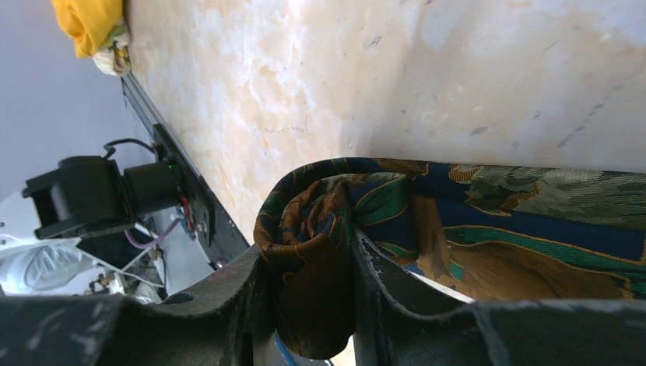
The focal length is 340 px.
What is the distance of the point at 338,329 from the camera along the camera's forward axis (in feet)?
0.375

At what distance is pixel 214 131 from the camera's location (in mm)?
331

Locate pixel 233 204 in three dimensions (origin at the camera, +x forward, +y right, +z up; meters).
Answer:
(0.340, -0.090, -0.022)

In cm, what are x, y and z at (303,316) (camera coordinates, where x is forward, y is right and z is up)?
(11.0, -0.6, -4.4)

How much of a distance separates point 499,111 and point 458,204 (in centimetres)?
3.6

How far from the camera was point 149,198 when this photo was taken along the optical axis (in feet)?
1.334

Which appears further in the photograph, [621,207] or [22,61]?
[22,61]

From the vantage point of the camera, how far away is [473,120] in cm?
12.2

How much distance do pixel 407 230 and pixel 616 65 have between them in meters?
0.082

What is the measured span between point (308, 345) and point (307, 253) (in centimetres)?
3.4

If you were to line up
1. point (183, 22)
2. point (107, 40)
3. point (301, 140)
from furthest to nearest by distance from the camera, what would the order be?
point (107, 40) → point (183, 22) → point (301, 140)

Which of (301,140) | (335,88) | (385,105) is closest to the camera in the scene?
(385,105)

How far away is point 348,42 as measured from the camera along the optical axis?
16.1 centimetres

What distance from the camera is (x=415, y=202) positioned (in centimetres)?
14.1

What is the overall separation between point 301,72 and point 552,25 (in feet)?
0.420

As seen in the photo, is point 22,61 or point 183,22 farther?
point 22,61

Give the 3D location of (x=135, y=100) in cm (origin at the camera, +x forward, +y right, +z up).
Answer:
(57.7, -32.3, 14.1)

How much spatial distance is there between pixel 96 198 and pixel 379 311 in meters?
0.390

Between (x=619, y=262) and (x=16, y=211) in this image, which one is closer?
(x=619, y=262)

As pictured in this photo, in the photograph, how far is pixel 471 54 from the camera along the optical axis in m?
0.117

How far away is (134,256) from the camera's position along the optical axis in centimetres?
76.2

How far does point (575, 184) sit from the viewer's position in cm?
9.7

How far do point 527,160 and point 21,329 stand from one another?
128 millimetres
